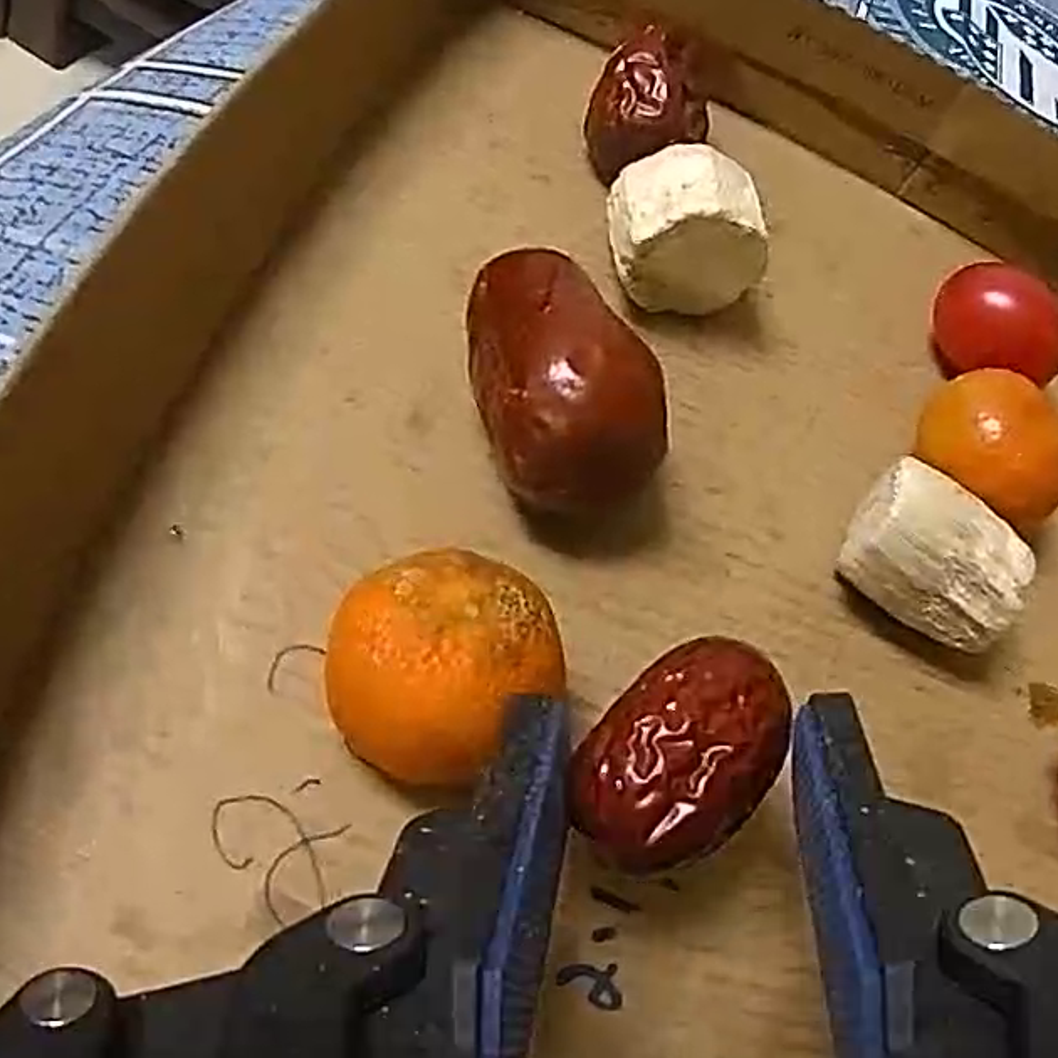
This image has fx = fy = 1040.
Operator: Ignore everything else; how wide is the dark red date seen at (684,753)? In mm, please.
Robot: Close to 20 mm.
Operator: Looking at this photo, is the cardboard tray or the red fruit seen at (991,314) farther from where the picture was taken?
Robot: The red fruit is deeper.
